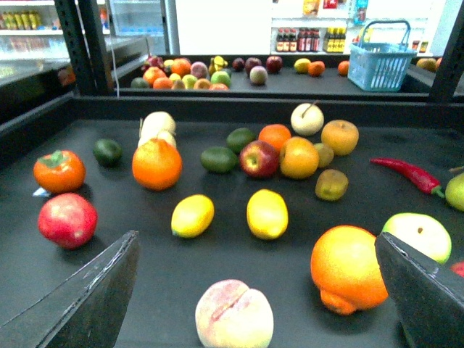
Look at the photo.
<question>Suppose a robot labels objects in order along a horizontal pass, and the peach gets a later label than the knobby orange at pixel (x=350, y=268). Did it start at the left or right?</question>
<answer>Right</answer>
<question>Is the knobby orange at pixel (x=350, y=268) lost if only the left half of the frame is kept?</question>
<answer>Yes</answer>
